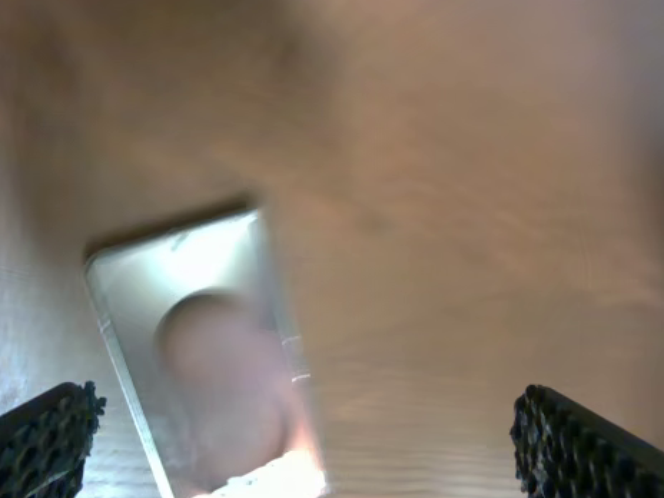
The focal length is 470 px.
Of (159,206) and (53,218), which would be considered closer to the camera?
(53,218)

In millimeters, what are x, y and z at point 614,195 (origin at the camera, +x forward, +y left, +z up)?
(388, -229, 44)

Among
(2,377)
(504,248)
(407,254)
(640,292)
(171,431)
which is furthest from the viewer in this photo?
(640,292)

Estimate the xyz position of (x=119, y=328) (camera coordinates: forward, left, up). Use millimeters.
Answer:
(191, 90, -34)

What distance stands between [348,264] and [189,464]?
13.0 centimetres

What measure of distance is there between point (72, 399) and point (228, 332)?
0.12 meters

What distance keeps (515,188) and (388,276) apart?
0.394ft

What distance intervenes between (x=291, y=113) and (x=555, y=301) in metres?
0.25

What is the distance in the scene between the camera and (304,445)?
252 millimetres

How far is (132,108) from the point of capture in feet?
0.63

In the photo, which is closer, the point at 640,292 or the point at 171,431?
the point at 171,431

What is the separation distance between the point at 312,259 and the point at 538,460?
0.538 feet

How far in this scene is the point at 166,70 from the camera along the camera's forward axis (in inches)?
7.81

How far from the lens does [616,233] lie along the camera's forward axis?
395 mm

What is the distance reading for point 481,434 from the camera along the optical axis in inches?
13.10

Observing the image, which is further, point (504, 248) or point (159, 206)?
point (504, 248)

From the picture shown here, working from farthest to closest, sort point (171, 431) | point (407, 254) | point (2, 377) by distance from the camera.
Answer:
point (407, 254) → point (171, 431) → point (2, 377)

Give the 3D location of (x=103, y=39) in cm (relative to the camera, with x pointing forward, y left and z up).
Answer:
(18.4, 9.4, 8.6)

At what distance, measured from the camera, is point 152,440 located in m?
0.21

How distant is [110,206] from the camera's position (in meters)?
0.19

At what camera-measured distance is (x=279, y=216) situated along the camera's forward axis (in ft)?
0.77

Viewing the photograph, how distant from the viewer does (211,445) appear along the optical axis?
0.23 m

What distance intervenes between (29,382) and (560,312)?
1.150ft
